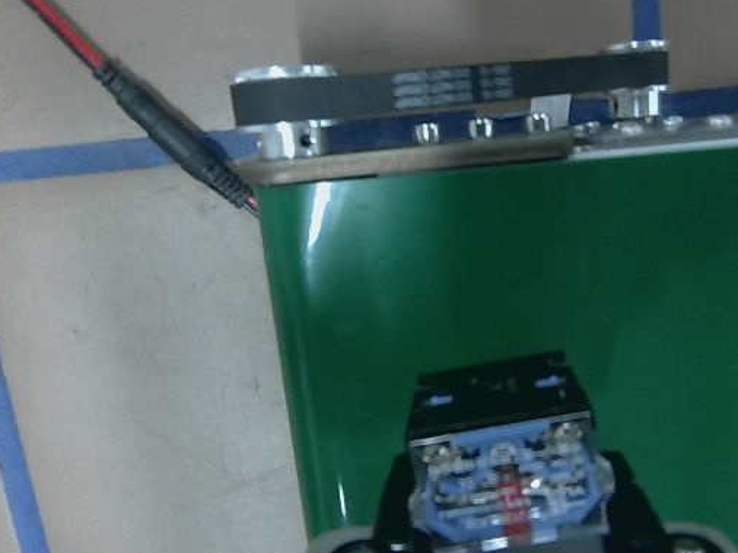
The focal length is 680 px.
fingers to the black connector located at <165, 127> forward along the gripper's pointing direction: 68 mm.
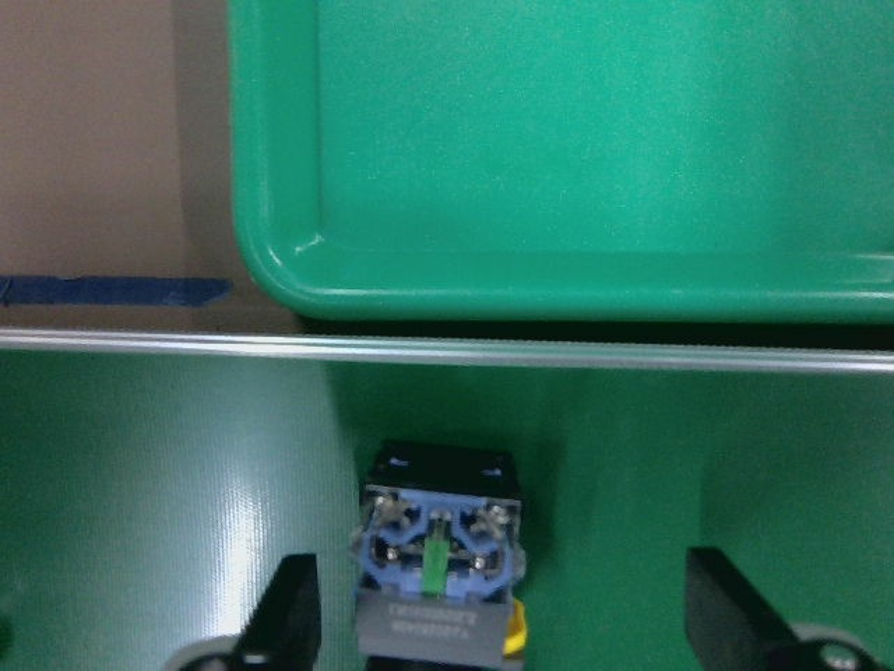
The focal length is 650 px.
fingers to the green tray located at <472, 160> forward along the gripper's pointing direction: 69 mm.
